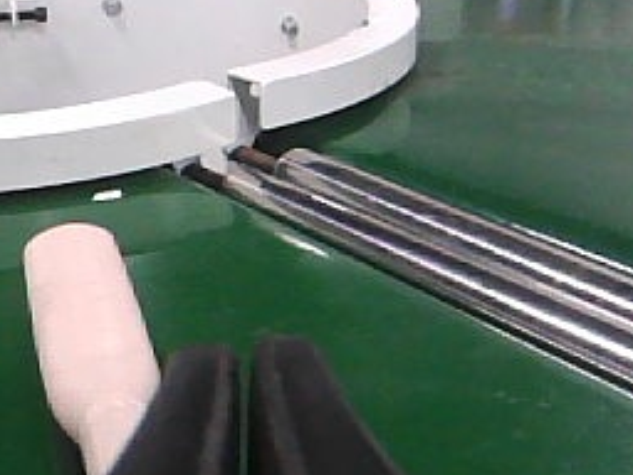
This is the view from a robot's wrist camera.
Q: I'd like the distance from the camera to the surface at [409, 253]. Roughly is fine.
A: 0.62 metres
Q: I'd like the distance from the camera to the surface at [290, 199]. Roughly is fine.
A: 0.68 metres
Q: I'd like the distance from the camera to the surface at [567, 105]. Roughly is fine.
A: 0.85 metres
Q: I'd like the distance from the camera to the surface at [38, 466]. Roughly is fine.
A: 0.45 metres
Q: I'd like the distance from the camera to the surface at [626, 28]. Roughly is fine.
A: 1.05 metres
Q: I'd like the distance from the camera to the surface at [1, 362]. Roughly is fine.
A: 0.51 metres
